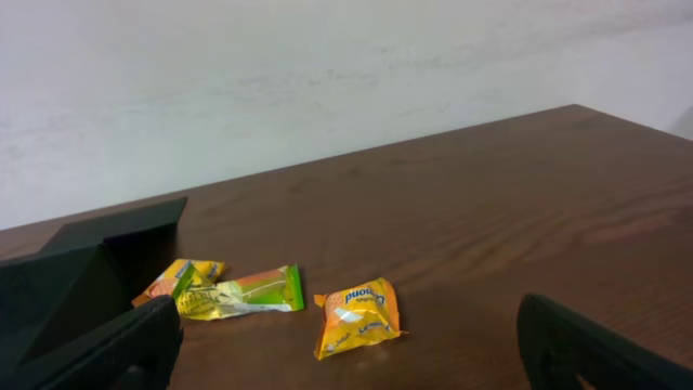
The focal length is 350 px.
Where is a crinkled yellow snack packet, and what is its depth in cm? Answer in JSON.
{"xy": [360, 309], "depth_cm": 26.6}
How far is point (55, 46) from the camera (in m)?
0.494
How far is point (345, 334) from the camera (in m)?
0.268
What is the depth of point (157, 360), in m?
0.088
